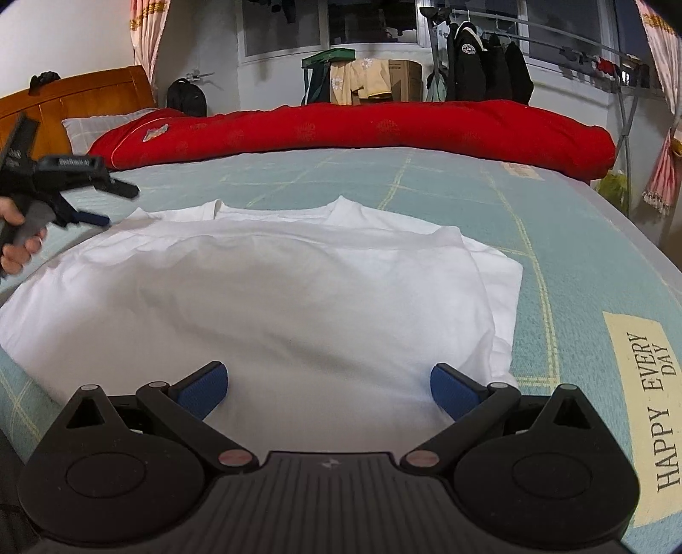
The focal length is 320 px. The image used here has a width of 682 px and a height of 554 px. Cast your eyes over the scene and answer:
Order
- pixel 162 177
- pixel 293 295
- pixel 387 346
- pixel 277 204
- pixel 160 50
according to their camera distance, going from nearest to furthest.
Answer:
pixel 387 346, pixel 293 295, pixel 277 204, pixel 162 177, pixel 160 50

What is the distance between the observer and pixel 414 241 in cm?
22.1

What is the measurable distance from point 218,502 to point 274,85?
273.0 centimetres

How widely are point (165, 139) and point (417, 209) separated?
85.4 centimetres

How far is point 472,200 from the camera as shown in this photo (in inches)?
14.02

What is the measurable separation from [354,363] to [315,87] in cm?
191.7

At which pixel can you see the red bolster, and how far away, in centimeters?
[362, 128], 64.2 centimeters

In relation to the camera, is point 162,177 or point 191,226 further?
point 162,177

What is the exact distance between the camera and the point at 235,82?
6.995ft

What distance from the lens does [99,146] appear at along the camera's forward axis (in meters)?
0.905

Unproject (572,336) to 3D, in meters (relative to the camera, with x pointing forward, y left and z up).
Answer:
(0.159, -0.153, -0.028)

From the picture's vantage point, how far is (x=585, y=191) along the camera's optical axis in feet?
1.494

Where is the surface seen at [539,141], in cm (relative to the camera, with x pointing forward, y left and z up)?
(53.4, -45.8, 33.6)

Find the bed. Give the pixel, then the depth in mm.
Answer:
(567, 239), 271 mm

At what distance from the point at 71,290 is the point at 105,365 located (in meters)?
0.122

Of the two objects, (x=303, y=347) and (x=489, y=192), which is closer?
(x=303, y=347)

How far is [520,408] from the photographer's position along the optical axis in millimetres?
77

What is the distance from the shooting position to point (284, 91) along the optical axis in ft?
7.004

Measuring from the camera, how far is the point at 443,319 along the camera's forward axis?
6.01 inches
